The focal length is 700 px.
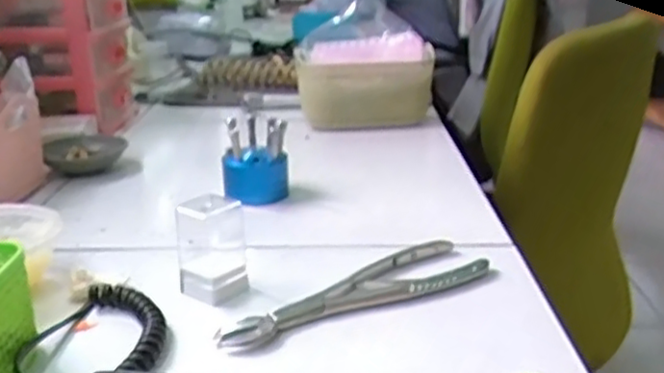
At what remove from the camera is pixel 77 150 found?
73.3 centimetres

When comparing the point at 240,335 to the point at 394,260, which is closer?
the point at 240,335

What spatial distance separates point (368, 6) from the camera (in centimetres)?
96.5

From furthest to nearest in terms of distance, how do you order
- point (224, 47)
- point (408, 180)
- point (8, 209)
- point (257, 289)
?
point (224, 47), point (408, 180), point (257, 289), point (8, 209)

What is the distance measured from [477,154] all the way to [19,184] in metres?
1.430

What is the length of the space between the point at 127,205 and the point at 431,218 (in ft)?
1.040

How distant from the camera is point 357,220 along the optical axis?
85.0 cm

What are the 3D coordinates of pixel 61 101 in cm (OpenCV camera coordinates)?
(-33.7, -10.6, 86.8)

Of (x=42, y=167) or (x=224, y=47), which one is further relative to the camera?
(x=224, y=47)

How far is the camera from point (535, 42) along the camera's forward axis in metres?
2.011

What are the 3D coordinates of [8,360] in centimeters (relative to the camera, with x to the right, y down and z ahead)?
(-16.5, 8.9, 35.7)

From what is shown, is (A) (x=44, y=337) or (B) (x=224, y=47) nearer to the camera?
(A) (x=44, y=337)

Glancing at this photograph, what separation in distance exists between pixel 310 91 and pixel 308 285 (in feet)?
1.195

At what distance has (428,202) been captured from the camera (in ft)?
2.465

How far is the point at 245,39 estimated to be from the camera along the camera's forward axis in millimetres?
1447

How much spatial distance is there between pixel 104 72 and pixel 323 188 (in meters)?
0.305

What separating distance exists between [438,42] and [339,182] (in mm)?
1788

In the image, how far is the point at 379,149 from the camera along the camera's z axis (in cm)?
81.3

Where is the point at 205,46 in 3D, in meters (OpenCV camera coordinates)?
(-0.256, -0.283, 1.410)

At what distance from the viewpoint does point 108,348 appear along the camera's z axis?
409mm

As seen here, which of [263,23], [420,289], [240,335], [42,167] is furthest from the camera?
[263,23]

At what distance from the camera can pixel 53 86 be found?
85.3 cm

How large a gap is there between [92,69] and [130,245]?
0.369 m
